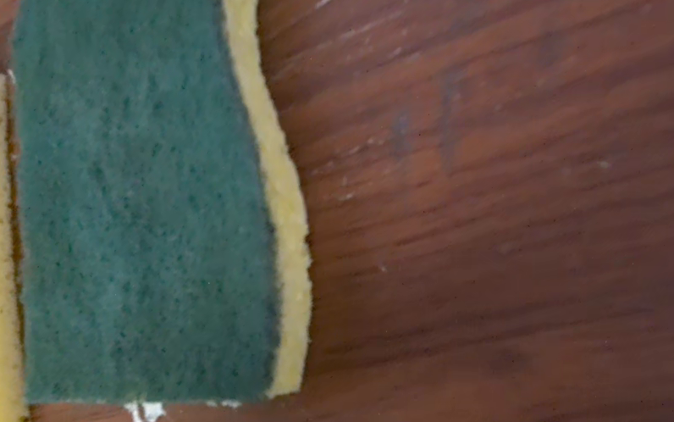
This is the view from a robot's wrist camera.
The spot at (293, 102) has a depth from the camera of 147 mm.
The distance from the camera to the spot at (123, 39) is 137 mm.
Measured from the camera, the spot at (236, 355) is 109 mm away.
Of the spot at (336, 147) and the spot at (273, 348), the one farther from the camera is the spot at (336, 147).
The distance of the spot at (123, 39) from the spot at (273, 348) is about 80 mm.
